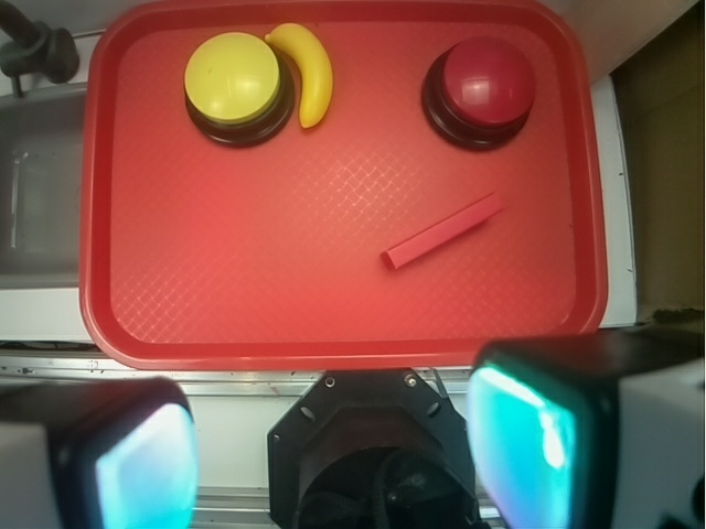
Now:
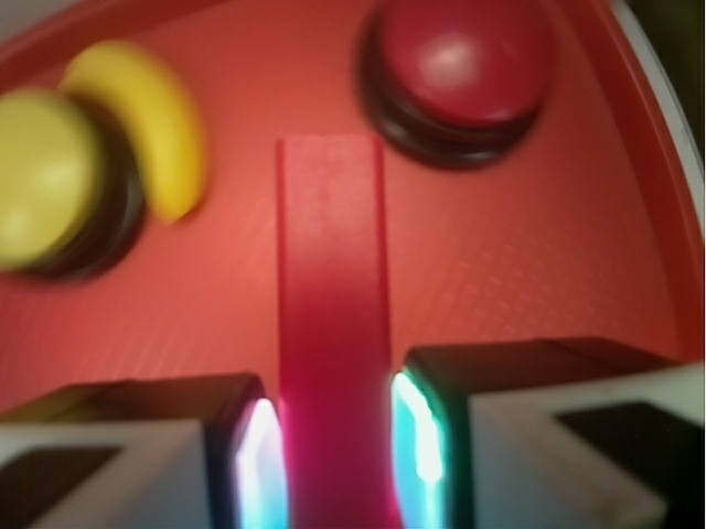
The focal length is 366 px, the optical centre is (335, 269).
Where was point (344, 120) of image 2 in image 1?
[412, 106]
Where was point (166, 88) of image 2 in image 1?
[323, 57]
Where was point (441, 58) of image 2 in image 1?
[474, 87]
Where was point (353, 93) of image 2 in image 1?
[421, 92]
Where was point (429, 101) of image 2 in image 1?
[461, 106]
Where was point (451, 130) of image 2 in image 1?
[468, 125]
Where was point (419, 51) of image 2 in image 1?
[463, 79]
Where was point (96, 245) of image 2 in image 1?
[259, 128]
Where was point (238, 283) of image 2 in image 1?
[326, 177]
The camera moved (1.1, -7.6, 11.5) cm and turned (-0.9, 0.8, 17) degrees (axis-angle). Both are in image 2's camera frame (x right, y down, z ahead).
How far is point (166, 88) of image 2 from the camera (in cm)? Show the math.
Same point in image 1: (323, 57)
Lens distortion: too large to triangulate
Depth ≈ 14.5 cm
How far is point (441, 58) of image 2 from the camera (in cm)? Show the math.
Same point in image 1: (474, 87)
Lens distortion: too large to triangulate
Depth ≈ 13.4 cm
